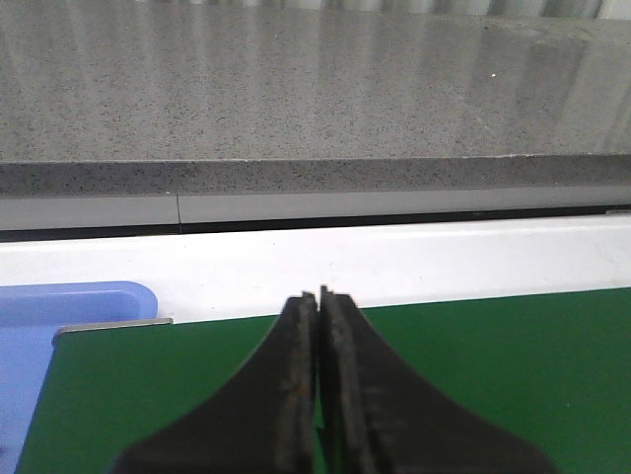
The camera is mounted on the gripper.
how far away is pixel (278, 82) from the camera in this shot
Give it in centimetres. 67 cm
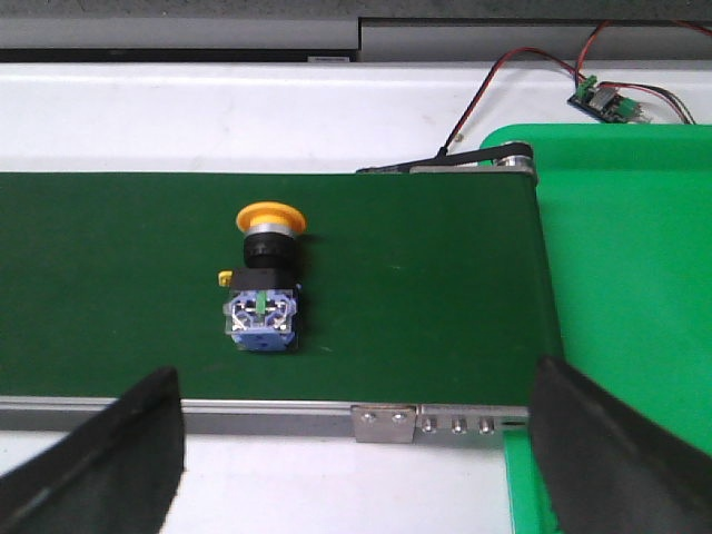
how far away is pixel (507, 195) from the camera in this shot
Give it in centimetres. 34 cm
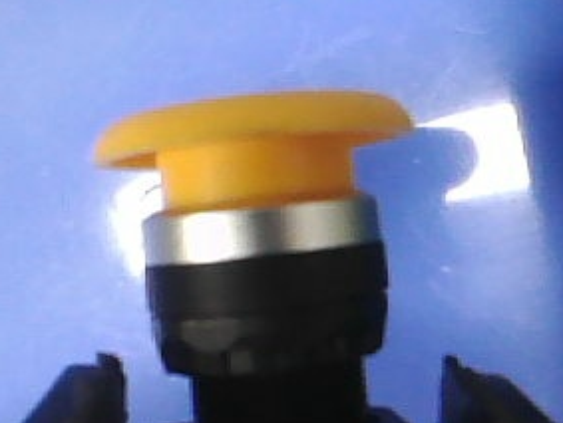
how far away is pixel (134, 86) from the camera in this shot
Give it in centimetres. 19 cm
